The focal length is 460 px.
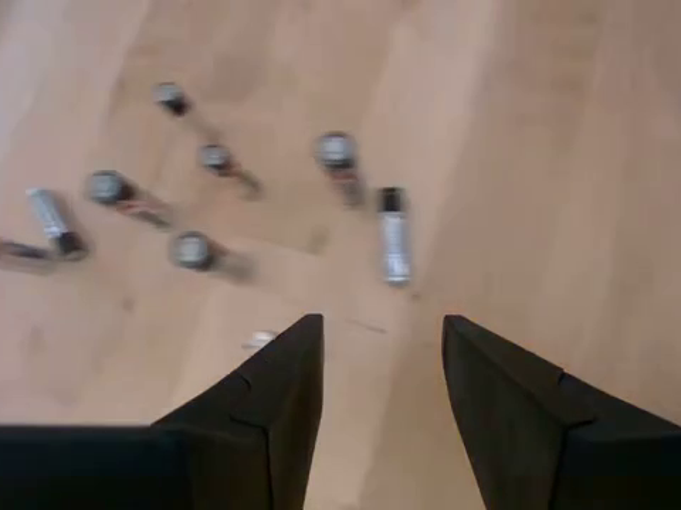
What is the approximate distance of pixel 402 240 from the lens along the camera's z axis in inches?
7.88

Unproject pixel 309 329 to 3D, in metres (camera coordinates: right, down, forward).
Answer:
(-0.006, 0.016, 0.097)

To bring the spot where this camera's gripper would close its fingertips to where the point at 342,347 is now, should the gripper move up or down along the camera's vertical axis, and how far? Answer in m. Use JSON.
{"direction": "down", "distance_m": 0.020}

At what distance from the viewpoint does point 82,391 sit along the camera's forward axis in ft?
0.710

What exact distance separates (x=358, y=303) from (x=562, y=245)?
0.091 metres

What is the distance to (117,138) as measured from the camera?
24.3cm

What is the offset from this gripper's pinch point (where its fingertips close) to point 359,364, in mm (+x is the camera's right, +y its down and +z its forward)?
(-3, 27, 89)

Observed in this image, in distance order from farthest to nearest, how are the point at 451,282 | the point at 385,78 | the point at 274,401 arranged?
the point at 385,78 > the point at 451,282 > the point at 274,401

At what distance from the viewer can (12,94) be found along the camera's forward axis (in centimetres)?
26.0

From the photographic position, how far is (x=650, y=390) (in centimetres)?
17.7

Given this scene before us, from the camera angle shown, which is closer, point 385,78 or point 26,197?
point 385,78

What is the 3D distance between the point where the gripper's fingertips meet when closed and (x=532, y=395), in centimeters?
4.5

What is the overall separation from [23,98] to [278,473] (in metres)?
0.281

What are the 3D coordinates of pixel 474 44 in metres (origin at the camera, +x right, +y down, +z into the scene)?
(0.065, -0.101, 0.220)

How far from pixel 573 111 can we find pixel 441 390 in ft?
0.452

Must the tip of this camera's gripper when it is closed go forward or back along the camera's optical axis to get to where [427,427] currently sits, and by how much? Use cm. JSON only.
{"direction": "forward", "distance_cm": 7.9}

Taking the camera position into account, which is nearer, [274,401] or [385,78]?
[274,401]

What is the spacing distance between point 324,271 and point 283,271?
0.063ft

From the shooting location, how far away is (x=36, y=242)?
9.35 inches

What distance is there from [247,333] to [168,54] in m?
0.157

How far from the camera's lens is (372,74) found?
0.741 feet

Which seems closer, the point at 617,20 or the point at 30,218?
the point at 617,20

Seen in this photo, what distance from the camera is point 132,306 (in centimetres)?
22.1

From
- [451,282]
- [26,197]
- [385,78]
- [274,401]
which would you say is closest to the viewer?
[274,401]

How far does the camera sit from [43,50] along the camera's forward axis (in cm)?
26.3

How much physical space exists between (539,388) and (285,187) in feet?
0.557

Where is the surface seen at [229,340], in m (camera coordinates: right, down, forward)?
(-0.051, 0.039, 0.210)
